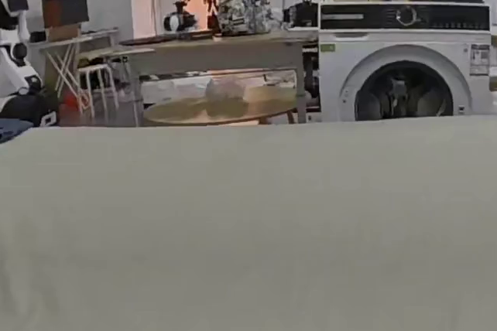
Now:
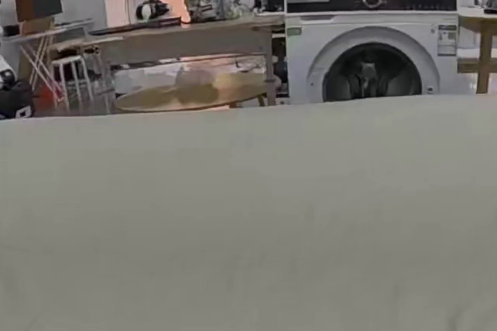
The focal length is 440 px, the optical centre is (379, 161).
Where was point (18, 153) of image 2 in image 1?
[47, 162]
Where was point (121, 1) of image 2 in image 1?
[147, 11]
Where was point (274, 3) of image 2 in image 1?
[303, 18]
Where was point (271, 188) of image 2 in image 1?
[315, 208]
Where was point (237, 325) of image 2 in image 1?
out of view
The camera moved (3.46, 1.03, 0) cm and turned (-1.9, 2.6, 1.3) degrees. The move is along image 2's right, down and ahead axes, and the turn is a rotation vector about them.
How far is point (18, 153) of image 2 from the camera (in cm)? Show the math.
Same point in image 1: (47, 162)
Lens distortion: too large to triangulate
Depth ≈ 71.0 cm
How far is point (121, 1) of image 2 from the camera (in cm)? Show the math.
Same point in image 1: (147, 11)
Lens distortion: too large to triangulate
Depth ≈ 538.1 cm
